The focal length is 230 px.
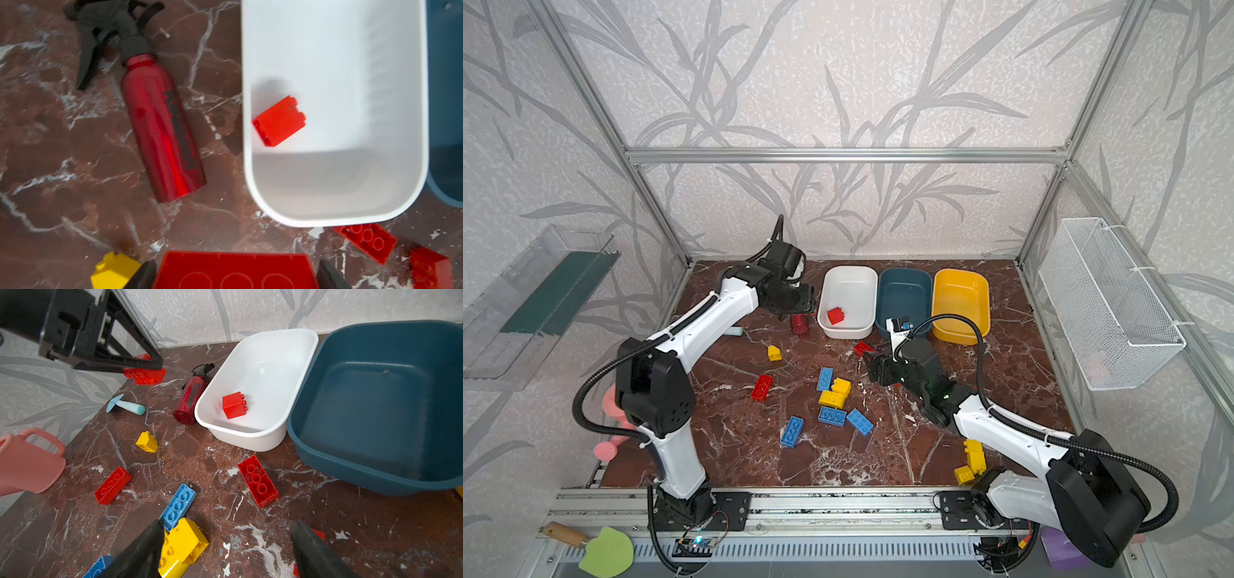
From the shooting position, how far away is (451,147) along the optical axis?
28.2 centimetres

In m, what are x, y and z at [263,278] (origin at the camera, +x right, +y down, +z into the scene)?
(0.012, 0.048, 0.090)

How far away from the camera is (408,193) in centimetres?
20.0

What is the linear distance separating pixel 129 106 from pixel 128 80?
20 millimetres

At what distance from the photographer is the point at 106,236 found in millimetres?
232

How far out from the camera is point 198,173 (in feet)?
0.669

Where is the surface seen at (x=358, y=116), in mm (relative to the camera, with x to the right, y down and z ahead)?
(143, -29, 260)

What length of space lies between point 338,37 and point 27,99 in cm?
32.1

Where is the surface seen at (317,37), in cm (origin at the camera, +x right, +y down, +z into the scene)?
(9.5, -11.1, 25.5)

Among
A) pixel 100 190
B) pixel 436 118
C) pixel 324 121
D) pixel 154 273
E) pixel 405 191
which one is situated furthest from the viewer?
pixel 436 118

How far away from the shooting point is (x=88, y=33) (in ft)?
0.697

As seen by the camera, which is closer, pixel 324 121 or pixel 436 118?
pixel 324 121

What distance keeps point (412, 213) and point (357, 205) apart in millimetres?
122

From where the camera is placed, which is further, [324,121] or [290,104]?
[324,121]

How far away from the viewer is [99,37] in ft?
0.700

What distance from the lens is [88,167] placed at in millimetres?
230

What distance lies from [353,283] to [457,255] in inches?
5.70

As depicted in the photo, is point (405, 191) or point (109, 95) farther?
point (109, 95)

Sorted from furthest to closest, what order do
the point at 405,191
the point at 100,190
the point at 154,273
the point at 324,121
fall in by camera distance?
the point at 324,121 → the point at 100,190 → the point at 405,191 → the point at 154,273

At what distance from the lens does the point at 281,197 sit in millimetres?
238

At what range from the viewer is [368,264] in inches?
10.70

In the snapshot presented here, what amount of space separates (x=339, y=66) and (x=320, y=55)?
0.025 meters

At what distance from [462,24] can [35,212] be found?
0.516 meters
